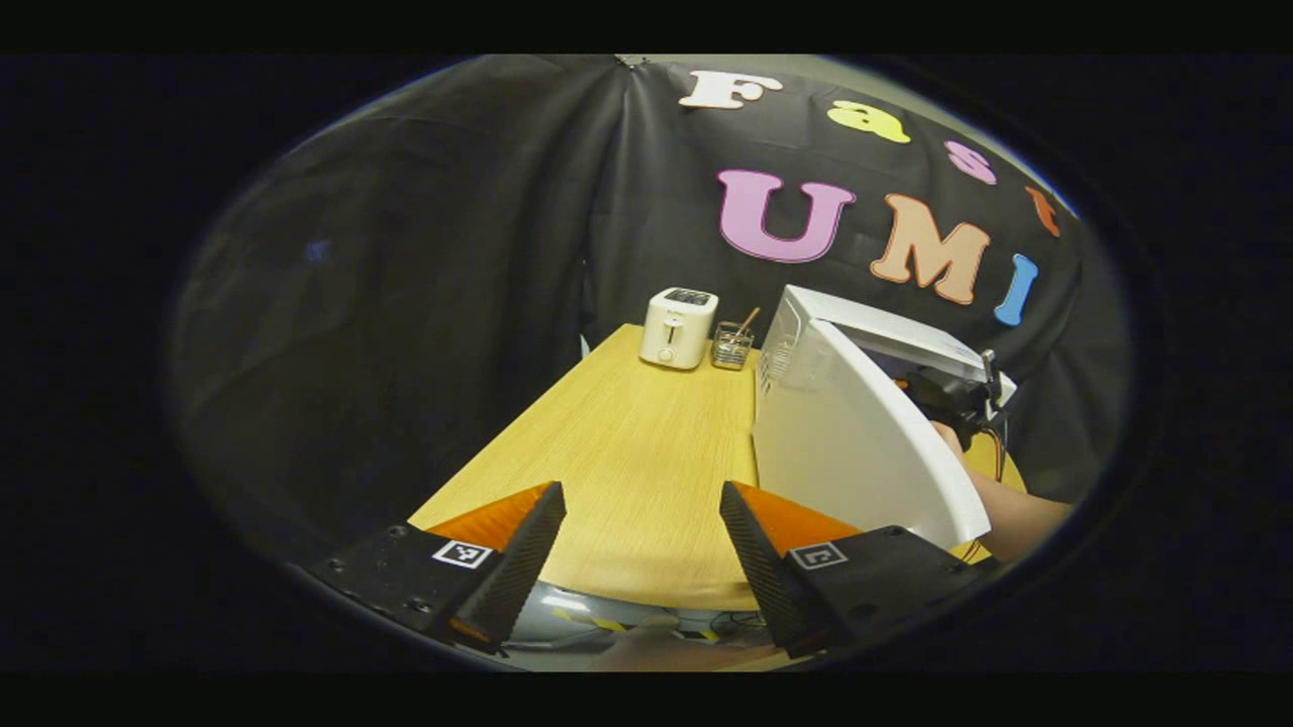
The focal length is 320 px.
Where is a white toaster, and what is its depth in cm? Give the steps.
Position in the image: (680, 311)
Edges: (646, 319), (708, 334)
Size in pixels = sqrt((708 - 646)^2 + (334 - 319)^2) = 64 px
Physical size ≈ 11.9 cm
Depth = focal length * physical size / size in pixels = 320 * 11.9 / 64 = 59.5 cm
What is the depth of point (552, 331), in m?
0.762
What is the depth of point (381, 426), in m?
0.338
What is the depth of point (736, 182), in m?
0.599
